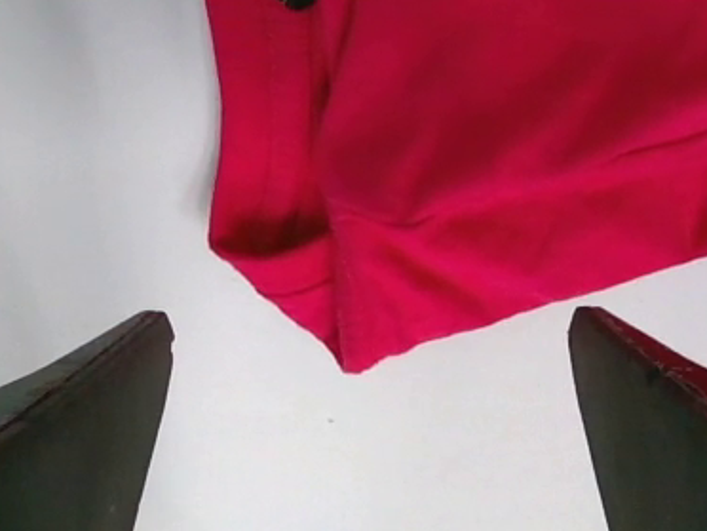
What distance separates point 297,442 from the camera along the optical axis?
286 mm

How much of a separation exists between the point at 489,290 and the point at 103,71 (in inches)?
4.63

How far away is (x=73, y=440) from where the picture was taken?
103mm

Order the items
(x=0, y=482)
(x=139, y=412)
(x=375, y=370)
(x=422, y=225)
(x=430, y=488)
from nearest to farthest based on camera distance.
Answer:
1. (x=0, y=482)
2. (x=139, y=412)
3. (x=422, y=225)
4. (x=375, y=370)
5. (x=430, y=488)

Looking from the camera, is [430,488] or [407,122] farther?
[430,488]

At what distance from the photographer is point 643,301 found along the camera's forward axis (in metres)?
0.234

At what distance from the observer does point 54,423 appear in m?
0.098

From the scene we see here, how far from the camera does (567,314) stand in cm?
23.8

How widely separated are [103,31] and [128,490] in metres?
0.106

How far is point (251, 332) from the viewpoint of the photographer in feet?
0.800

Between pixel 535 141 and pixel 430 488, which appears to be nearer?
pixel 535 141

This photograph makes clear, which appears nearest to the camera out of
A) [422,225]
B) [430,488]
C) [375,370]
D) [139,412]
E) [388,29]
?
[139,412]

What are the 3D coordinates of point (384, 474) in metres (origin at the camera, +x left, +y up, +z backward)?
(-0.013, -0.084, -0.302)

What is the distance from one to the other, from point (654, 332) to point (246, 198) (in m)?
0.142

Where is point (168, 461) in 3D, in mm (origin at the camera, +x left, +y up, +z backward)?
(72, -76, -294)

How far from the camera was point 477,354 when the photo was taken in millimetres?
252

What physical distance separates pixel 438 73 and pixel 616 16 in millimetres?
42

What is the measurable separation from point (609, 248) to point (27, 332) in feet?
0.600

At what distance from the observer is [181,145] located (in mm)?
195

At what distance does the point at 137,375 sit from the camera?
0.428 feet

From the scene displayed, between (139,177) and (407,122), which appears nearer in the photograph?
(407,122)

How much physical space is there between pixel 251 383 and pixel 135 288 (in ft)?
0.184

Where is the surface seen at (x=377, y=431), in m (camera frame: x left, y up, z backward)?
(-0.009, -0.062, -0.281)
